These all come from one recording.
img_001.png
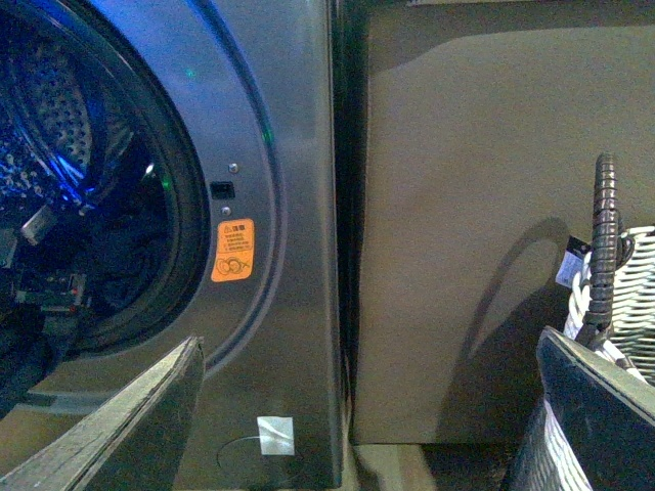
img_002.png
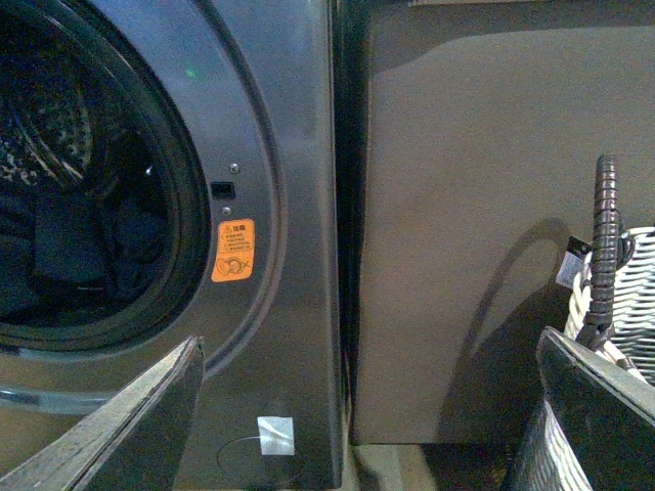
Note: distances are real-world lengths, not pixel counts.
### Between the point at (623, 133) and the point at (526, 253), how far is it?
0.120 m

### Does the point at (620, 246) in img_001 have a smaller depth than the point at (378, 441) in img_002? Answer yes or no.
yes

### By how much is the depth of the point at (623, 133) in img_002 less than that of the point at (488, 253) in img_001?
0.061 m

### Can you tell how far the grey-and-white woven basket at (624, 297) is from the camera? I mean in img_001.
0.352 m

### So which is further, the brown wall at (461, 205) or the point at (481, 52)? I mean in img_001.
the brown wall at (461, 205)

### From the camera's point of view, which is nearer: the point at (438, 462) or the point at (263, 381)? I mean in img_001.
the point at (263, 381)

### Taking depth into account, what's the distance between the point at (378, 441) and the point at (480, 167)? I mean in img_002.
0.389 m

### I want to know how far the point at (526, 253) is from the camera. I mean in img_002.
0.372 m

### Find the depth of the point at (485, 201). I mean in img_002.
0.347 m

